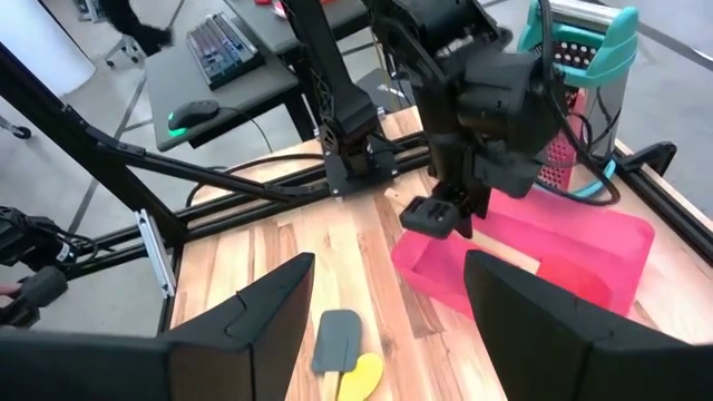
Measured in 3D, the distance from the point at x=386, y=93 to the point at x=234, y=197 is 51.7 inches.
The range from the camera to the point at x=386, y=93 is 71.8 inches.
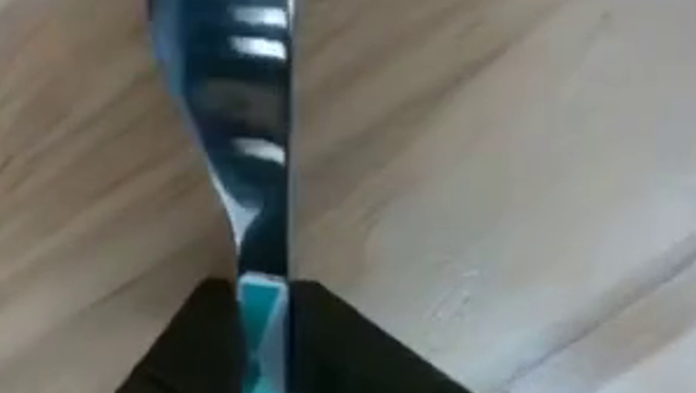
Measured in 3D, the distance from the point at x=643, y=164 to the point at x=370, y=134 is 1.7 inches.
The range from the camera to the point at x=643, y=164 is 4.7 inches.
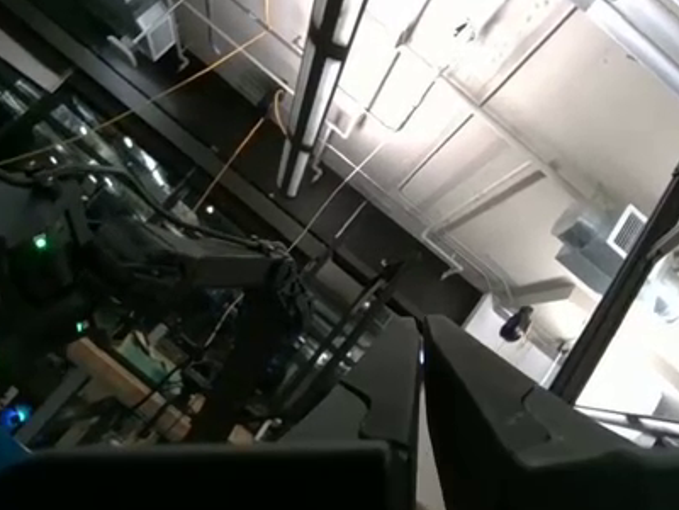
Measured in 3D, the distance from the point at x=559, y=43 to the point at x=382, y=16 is 43.3 inches.
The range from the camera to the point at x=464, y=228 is 196.3 inches.
